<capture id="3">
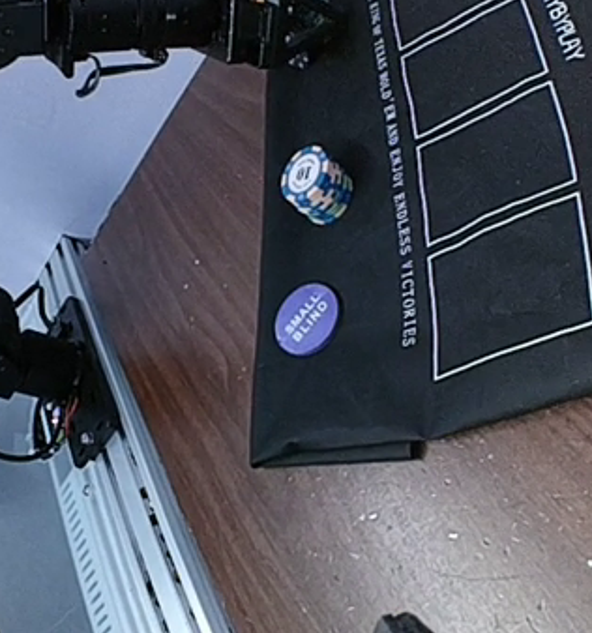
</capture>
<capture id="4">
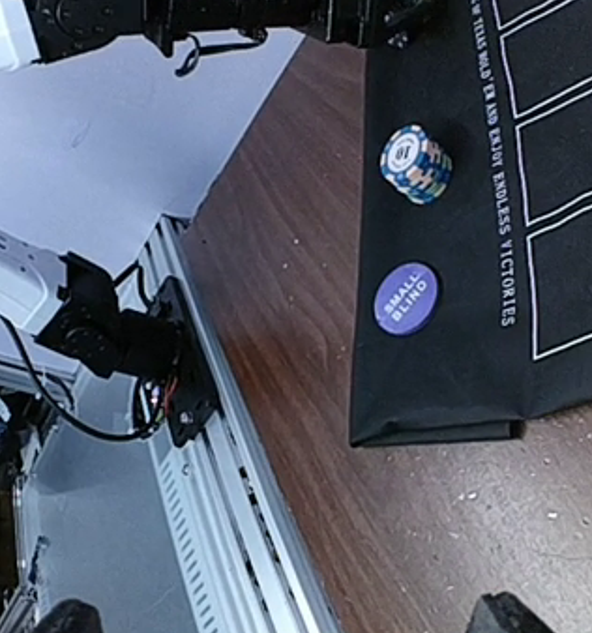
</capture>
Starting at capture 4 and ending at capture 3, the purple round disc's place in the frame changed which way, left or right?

Left

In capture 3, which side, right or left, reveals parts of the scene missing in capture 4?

Right

